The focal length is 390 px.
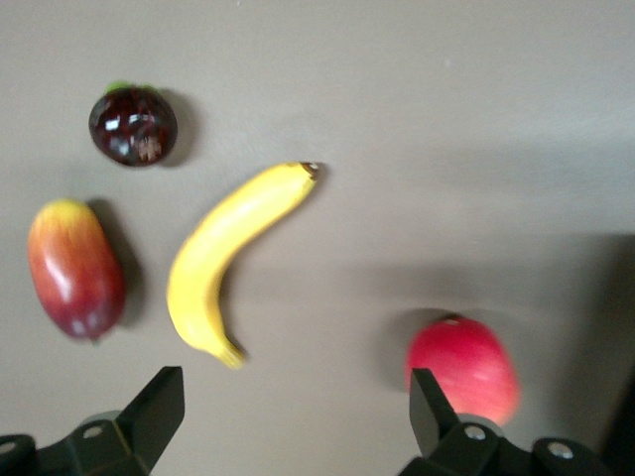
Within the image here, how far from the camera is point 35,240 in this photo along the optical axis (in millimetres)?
303

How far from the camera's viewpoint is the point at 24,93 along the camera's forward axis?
32.9 cm

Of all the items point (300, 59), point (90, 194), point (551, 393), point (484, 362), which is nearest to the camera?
point (484, 362)

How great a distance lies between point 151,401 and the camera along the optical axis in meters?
0.12

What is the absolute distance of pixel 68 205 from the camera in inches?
12.16

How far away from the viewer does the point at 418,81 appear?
0.914ft

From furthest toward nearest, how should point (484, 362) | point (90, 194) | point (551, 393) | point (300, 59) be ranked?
point (90, 194), point (551, 393), point (300, 59), point (484, 362)

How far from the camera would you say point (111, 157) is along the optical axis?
0.925 ft

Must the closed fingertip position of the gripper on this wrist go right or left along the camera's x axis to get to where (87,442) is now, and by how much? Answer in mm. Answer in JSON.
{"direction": "left", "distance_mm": 50}

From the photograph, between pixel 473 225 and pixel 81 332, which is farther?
pixel 81 332

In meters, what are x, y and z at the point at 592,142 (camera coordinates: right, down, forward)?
(0.192, -0.070, 0.268)

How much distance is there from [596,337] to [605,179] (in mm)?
122

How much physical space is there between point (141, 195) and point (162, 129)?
0.259ft

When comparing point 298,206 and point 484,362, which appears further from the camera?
point 298,206

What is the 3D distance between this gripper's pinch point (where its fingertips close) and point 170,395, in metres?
0.05

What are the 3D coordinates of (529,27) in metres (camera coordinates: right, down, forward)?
(0.142, -0.147, 0.260)

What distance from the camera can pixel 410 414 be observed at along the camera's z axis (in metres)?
0.15

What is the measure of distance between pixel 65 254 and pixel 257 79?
20.3 centimetres

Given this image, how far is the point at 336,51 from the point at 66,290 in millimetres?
278

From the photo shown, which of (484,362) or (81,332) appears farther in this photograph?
(81,332)

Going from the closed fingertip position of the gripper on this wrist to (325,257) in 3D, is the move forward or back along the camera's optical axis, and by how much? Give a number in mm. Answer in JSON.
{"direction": "forward", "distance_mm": 154}

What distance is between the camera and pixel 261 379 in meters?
0.35

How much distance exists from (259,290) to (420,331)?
0.460 feet

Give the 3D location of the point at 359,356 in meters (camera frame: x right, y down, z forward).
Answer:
(0.034, 0.099, 0.332)

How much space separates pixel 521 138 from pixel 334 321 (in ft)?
0.66

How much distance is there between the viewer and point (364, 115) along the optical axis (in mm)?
289

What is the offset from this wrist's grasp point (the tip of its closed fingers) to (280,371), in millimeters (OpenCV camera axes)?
(-26, 55, 183)
